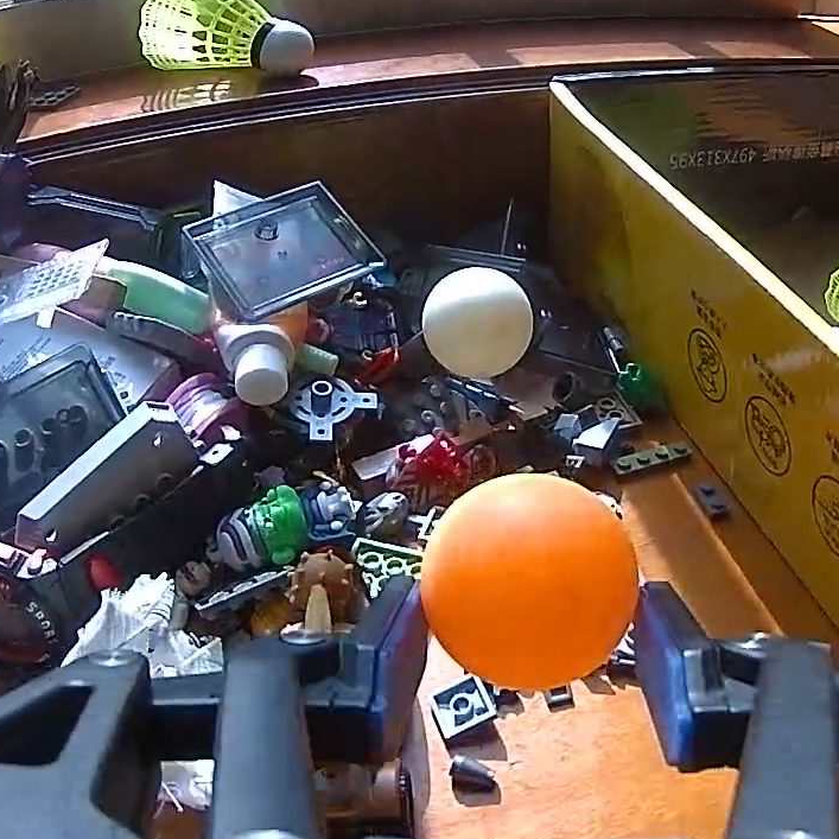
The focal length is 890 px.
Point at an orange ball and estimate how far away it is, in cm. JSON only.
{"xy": [531, 579], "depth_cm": 13.3}
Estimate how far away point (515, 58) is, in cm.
42.3
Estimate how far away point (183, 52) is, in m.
0.386
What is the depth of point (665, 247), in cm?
31.2
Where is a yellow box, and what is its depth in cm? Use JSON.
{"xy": [786, 393], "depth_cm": 25.9}
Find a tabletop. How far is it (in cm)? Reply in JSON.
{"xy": [596, 761], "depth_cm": 22.9}
